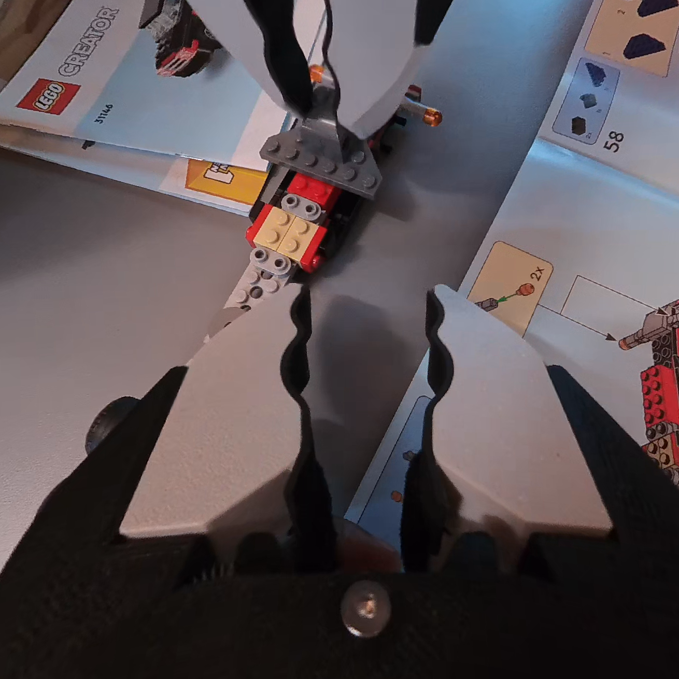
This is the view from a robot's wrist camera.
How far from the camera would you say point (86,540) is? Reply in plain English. The depth of point (86,540) is 0.065 m.
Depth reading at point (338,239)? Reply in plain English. From where the picture was taken, point (338,239) is about 0.163 m away.
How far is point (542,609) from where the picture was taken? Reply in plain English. The camera sees point (542,609) at a depth of 0.049 m.
